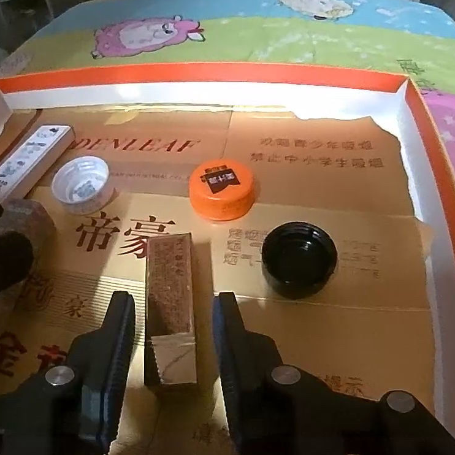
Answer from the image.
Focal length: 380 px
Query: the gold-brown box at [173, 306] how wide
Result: 1.6cm.
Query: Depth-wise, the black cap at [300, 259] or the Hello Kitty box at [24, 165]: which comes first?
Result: The black cap.
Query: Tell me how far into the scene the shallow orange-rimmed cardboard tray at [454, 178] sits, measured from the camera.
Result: 13.0cm.
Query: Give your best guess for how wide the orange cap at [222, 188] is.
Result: 3.0cm.
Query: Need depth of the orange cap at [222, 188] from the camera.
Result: 16.6cm.
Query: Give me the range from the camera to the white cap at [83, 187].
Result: 18.3cm.
